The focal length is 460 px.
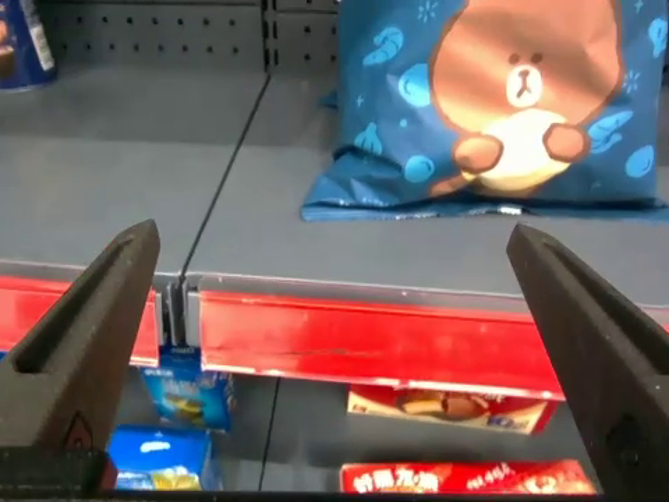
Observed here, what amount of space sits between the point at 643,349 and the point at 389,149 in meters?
0.170

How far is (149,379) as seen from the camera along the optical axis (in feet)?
1.717

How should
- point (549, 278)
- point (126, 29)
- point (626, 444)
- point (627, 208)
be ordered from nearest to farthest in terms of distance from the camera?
point (626, 444) → point (549, 278) → point (627, 208) → point (126, 29)

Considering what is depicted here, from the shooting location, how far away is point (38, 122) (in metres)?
0.339

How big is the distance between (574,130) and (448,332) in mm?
120

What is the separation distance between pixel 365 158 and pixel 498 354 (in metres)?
0.123

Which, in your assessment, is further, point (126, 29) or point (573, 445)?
point (573, 445)

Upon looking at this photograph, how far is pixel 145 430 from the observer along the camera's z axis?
1.467ft

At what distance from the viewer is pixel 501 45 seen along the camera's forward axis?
0.716 feet

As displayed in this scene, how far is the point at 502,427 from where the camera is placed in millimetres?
607

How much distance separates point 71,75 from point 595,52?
0.422m

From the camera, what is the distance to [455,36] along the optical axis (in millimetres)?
219

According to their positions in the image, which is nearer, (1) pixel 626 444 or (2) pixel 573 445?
(1) pixel 626 444

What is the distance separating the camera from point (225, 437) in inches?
22.68

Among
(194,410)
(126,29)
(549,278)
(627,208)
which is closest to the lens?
(549,278)

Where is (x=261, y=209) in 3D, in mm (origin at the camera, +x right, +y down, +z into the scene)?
(-43, -24, 264)

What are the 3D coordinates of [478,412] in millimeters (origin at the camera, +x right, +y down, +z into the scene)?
(184, 206, 592)

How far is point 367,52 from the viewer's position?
0.784 feet

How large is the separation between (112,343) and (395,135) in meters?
0.184

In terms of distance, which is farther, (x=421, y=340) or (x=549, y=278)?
(x=421, y=340)

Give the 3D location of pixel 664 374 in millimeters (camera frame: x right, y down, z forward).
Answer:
(57, 22, 82)

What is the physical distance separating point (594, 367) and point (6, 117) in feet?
1.385

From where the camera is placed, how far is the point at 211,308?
0.709 ft
